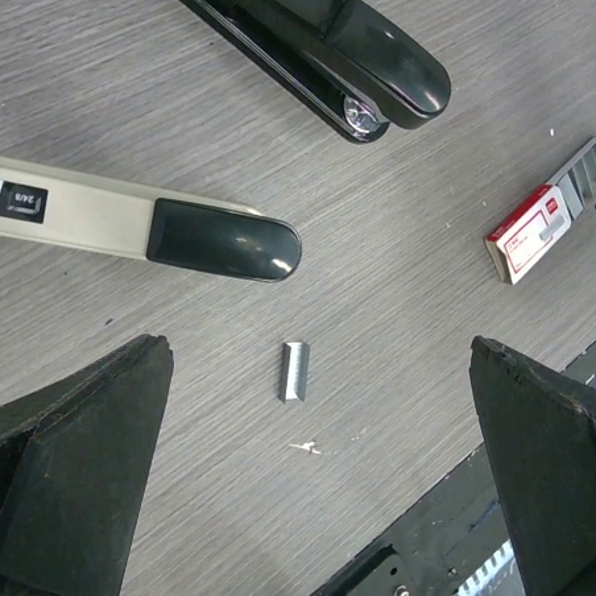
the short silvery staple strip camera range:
298 mm
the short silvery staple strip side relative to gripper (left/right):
Left
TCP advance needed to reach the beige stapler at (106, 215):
64 mm
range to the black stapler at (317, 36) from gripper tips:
138 mm
